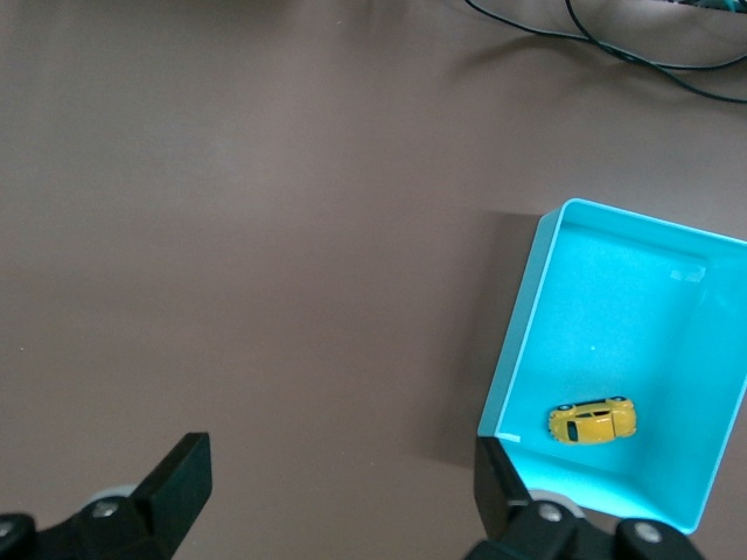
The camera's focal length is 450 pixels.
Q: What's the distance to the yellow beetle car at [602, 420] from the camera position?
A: 55.2cm.
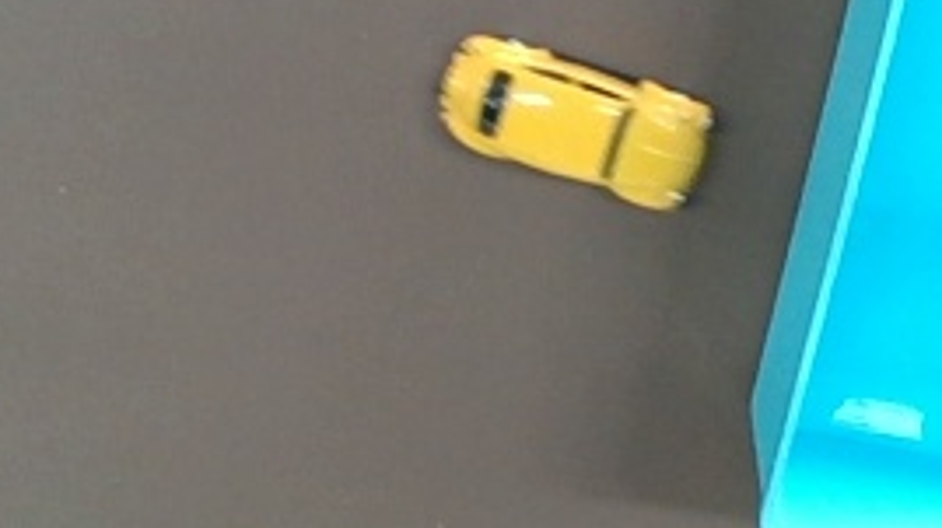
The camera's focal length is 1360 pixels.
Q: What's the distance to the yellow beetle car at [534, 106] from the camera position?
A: 52.7cm.
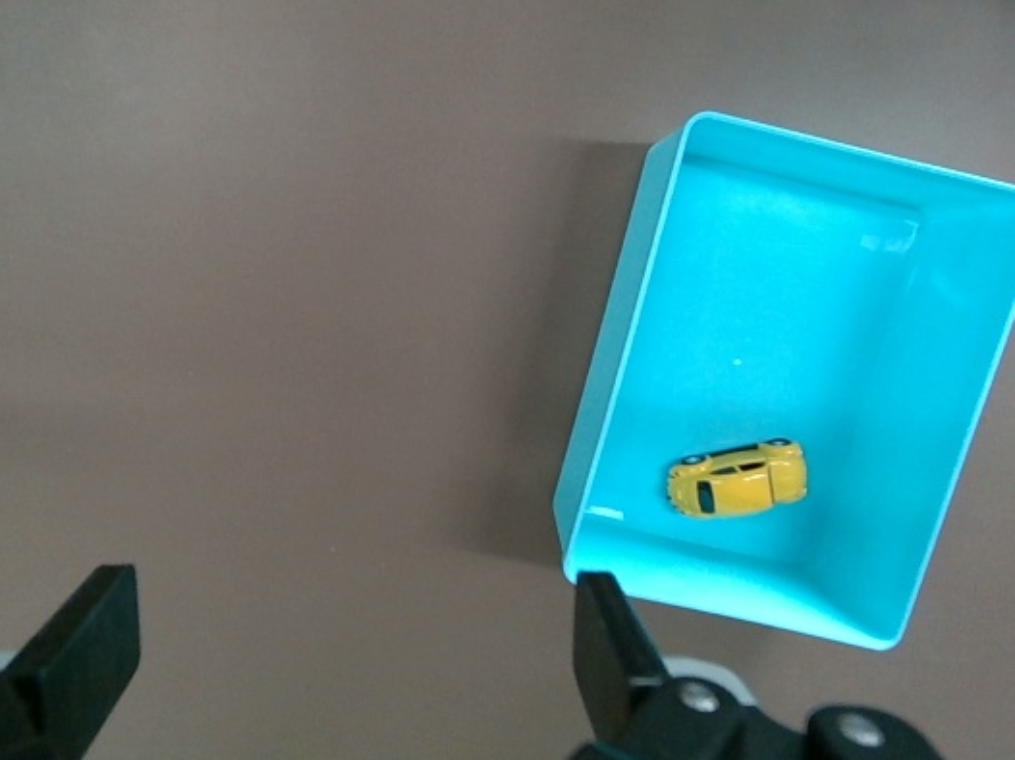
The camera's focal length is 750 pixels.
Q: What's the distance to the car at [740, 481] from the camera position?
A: 56.4cm.
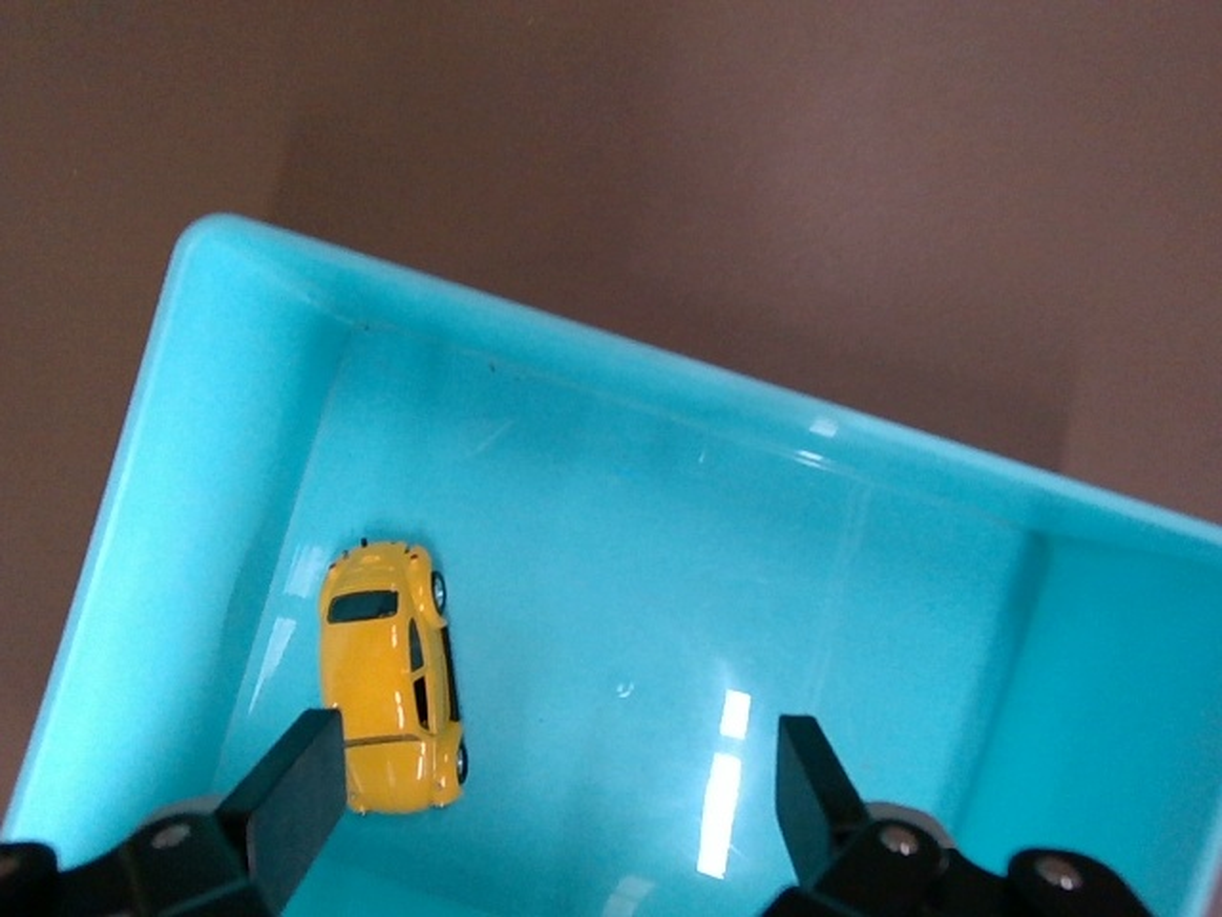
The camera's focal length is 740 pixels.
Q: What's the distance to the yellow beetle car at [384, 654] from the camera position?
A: 27.1cm.
